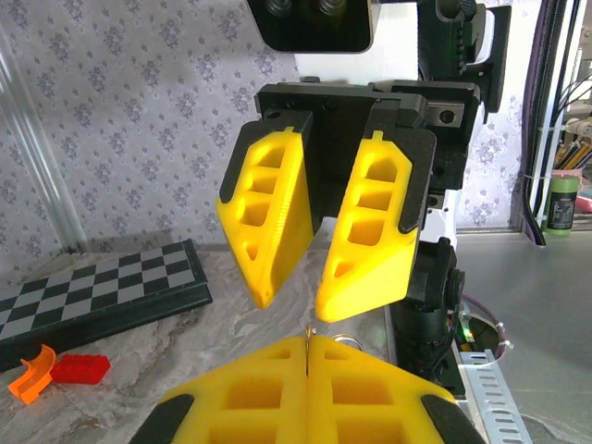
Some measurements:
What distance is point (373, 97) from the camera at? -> 14.0 centimeters
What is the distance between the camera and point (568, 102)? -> 58.9 centimeters
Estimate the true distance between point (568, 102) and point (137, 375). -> 77.6 centimeters
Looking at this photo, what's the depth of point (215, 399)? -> 6.4 centimeters
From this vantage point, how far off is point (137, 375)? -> 47.7 centimeters
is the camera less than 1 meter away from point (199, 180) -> Yep
